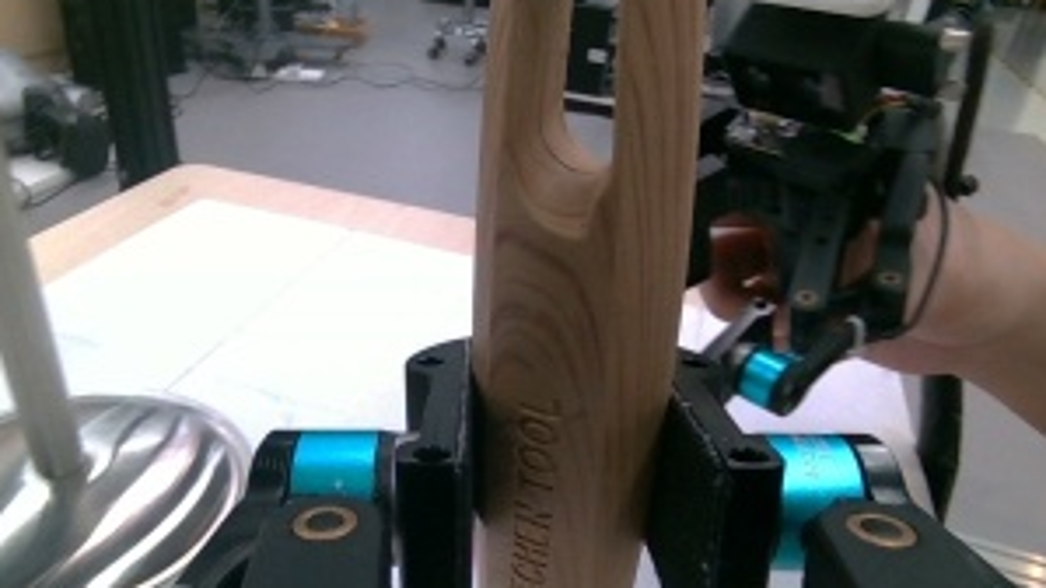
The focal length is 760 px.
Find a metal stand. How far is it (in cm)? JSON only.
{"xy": [54, 516], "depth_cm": 29.7}
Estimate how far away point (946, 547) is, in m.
0.07
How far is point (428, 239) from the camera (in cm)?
58.5
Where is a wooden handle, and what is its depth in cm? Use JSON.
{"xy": [582, 218], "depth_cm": 8.3}
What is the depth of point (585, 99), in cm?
300.5
